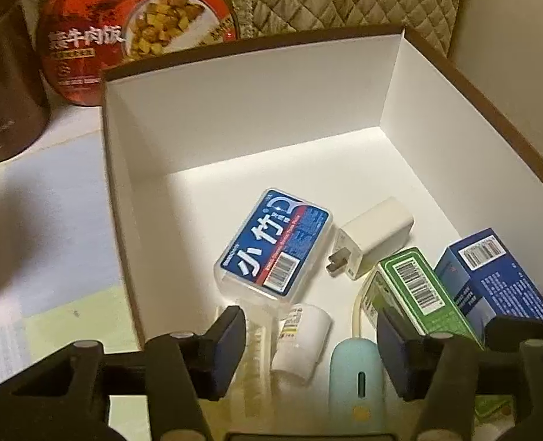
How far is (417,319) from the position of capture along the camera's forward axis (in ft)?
0.77

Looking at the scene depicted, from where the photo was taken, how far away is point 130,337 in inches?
11.12

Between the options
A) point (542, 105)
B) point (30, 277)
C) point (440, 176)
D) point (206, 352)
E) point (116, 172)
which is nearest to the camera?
point (206, 352)

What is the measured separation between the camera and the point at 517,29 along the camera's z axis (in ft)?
1.97

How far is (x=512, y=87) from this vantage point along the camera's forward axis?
2.190ft

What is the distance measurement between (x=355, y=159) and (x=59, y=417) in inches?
13.81

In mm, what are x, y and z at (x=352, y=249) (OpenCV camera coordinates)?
(53, 19, 289)

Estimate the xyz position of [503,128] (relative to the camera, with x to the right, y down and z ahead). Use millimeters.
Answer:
(154, -61, 259)

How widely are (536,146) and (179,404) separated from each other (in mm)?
786

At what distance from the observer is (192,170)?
36.9 centimetres

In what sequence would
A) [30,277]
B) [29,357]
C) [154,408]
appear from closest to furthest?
[154,408]
[29,357]
[30,277]

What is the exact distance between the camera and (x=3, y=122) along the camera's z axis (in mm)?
352

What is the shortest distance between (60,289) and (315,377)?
19.5 cm

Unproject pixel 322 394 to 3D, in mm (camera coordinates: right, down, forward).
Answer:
(31, 110, 262)

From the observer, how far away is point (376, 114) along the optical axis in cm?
39.8

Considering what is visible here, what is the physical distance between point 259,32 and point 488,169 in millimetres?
338

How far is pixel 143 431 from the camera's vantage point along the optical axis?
0.24 metres

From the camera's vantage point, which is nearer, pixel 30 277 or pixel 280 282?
pixel 280 282

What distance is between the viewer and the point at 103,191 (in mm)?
357

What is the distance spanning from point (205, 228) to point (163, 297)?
66 millimetres

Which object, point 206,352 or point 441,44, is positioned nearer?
point 206,352

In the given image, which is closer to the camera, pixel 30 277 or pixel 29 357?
pixel 29 357

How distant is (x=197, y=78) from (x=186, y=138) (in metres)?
0.06
